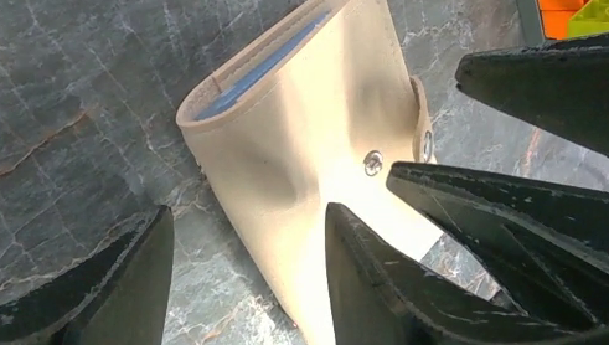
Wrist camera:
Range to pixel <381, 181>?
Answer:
~7.0 in
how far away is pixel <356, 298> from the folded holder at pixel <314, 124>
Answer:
~2.3 in
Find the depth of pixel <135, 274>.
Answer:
~3.9 in
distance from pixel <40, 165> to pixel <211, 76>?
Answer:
~2.1 in
